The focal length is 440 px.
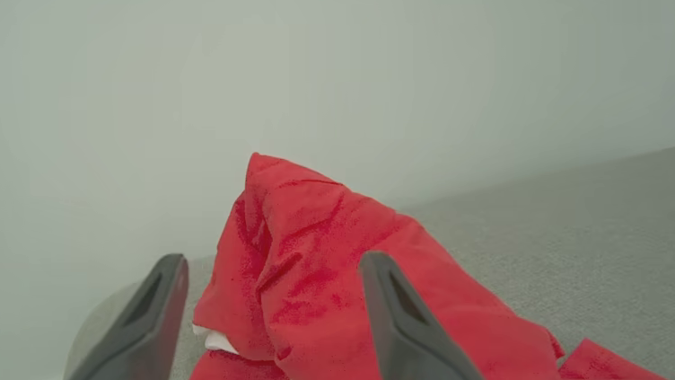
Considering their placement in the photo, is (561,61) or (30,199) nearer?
(30,199)

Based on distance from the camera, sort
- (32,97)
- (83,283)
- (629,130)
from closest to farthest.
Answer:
1. (32,97)
2. (83,283)
3. (629,130)

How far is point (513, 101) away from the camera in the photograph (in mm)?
603

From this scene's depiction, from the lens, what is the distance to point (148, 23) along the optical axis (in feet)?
1.371

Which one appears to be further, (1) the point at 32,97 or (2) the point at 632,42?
(2) the point at 632,42

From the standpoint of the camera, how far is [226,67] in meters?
0.465

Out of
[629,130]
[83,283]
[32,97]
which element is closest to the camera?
[32,97]

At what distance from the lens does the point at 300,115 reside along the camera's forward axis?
0.517 metres

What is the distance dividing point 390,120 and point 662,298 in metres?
0.314

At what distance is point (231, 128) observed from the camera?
497mm

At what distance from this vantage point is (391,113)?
1.824ft

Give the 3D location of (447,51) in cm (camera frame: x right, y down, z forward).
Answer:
(12.0, -15.4, 54.2)

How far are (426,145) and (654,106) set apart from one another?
342 mm

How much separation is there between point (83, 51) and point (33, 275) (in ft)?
0.937

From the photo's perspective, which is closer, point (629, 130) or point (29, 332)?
point (29, 332)

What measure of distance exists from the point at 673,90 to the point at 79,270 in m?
0.831

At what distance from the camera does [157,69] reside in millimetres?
440

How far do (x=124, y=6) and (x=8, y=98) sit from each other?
0.151m

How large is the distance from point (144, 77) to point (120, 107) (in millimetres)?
41

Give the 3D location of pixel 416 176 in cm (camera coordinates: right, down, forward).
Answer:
(9.9, -1.6, 60.4)

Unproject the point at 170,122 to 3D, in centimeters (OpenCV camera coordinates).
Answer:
(-18.2, -7.5, 47.0)

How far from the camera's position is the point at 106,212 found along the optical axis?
1.607 feet

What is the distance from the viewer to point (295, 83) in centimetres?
50.0
